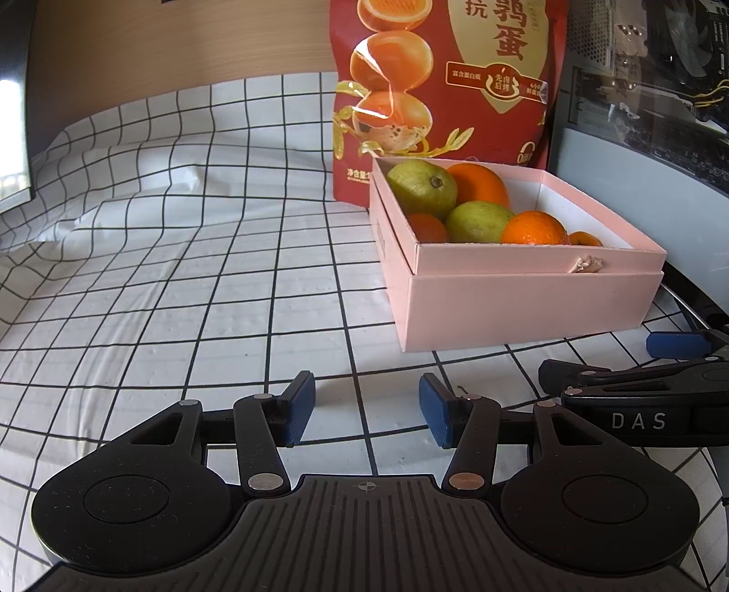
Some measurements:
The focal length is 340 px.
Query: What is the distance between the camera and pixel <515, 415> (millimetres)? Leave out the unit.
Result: 92
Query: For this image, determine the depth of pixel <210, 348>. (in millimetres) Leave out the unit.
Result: 193
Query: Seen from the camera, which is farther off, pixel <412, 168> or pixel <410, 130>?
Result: pixel <410, 130>
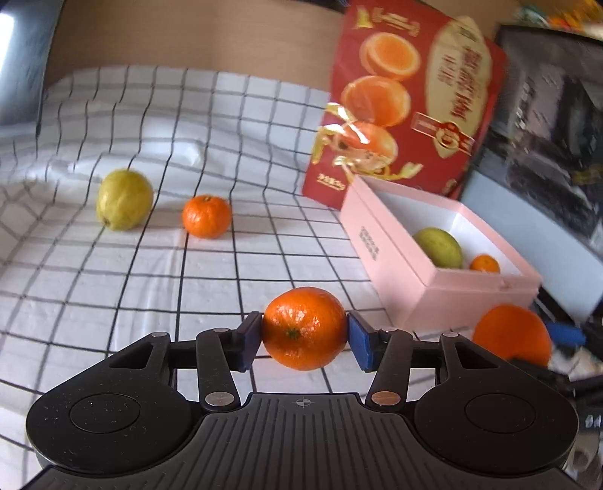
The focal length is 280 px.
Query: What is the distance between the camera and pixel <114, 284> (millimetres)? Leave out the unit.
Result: 187
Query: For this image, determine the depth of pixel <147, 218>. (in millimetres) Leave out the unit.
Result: 274
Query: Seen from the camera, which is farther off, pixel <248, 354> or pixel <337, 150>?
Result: pixel <337, 150>
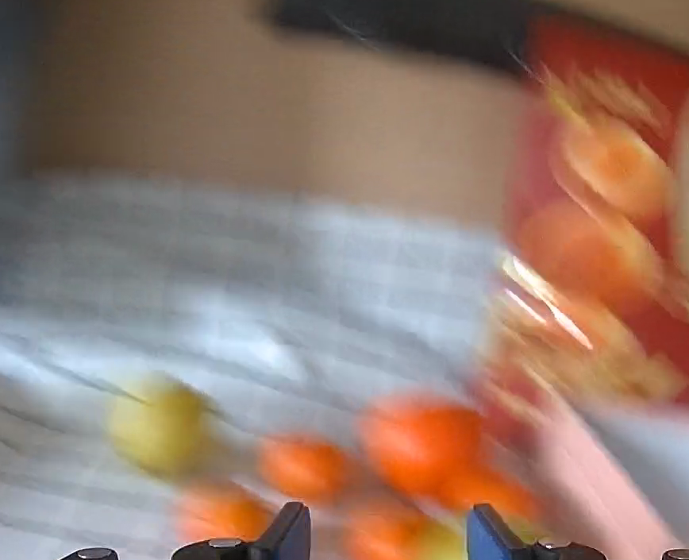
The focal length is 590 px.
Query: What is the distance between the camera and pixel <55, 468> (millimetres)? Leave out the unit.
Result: 321
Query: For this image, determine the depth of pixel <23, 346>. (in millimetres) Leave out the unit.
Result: 407
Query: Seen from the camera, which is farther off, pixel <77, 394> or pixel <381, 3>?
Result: pixel <381, 3>
